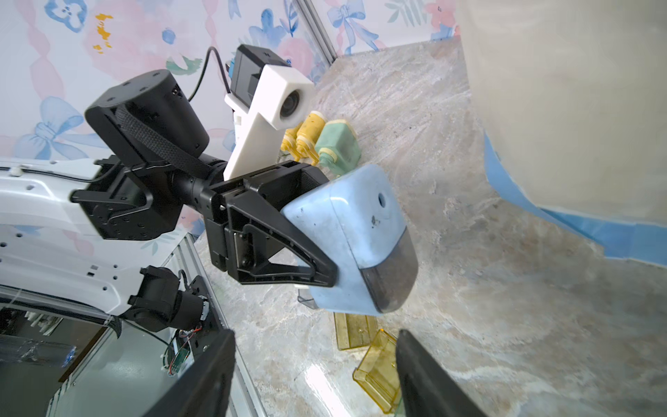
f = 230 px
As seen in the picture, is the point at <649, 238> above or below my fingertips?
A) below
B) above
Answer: B
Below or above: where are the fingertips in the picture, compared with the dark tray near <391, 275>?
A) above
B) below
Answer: B
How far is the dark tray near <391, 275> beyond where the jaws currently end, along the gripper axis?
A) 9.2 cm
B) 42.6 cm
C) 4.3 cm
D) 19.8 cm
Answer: C
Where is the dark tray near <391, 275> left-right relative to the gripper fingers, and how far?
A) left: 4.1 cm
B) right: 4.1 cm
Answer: B
